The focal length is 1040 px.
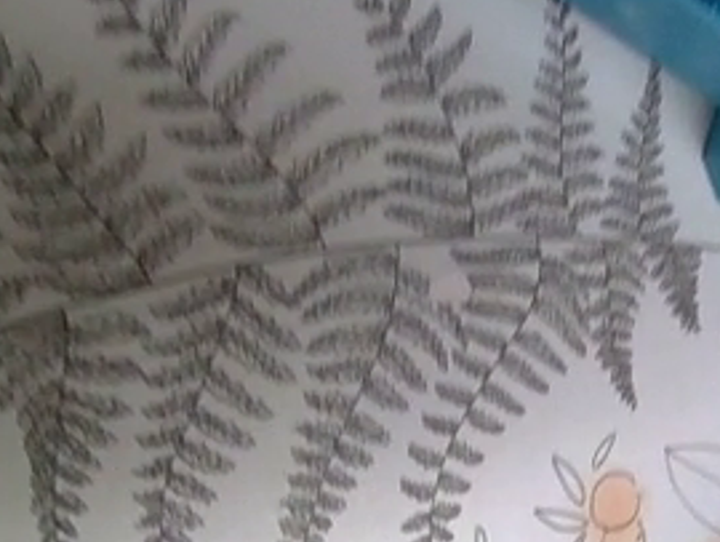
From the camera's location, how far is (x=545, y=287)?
0.551 feet

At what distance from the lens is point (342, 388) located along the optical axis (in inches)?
6.04

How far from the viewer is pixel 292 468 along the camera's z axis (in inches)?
5.90

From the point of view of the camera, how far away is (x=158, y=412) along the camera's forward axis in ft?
0.469

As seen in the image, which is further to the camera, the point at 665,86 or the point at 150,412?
the point at 665,86

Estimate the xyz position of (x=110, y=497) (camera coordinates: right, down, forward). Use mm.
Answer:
(-32, 30, 140)

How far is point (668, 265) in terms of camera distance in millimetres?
178

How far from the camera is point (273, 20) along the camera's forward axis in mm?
151

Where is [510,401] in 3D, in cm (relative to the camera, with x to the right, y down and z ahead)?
(2.4, 2.1, 16.5)

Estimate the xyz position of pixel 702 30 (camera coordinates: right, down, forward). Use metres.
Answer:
(0.053, -0.037, 0.157)

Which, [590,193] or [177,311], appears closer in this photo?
[177,311]

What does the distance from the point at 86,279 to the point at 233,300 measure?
1.9 centimetres

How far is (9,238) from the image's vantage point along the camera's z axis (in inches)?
5.37

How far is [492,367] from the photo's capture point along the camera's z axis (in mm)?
164

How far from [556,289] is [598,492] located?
3.6cm

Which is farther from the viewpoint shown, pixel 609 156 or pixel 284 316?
pixel 609 156

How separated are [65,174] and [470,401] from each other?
2.63 inches

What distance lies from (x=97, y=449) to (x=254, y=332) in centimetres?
2.6

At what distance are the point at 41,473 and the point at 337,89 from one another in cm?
6.6

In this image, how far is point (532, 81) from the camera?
0.168m

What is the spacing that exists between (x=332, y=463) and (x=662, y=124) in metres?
0.082
